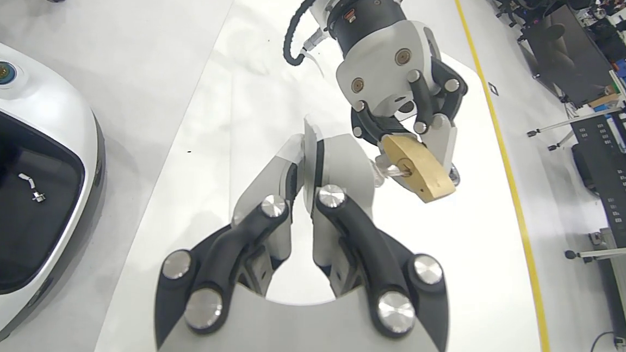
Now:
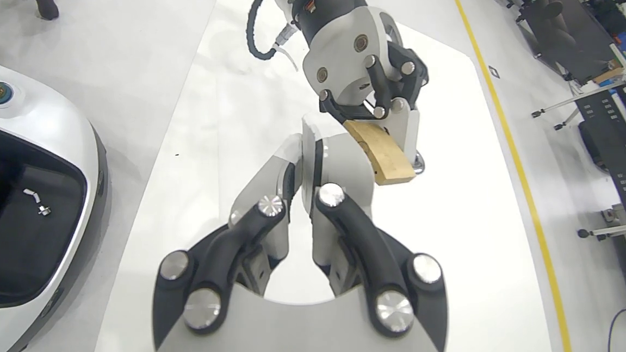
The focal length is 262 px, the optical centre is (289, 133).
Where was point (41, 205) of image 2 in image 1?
[35, 191]
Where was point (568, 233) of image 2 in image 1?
[555, 253]
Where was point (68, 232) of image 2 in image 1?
[62, 221]
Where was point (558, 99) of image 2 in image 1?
[553, 121]
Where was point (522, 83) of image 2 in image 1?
[520, 102]
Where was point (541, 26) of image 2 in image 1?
[542, 48]
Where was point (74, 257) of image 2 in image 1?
[66, 246]
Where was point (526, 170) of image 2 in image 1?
[518, 188]
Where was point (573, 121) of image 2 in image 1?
[567, 143]
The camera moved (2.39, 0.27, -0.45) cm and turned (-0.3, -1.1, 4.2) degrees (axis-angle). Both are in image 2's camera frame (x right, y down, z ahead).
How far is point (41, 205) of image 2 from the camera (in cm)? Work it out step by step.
In image 1: (35, 191)
Lens distortion: too large to triangulate
Depth by eye ≈ 51.2 cm
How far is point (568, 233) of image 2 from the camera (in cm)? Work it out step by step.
In image 1: (555, 253)
Lens distortion: too large to triangulate
Depth by eye ≈ 156.3 cm
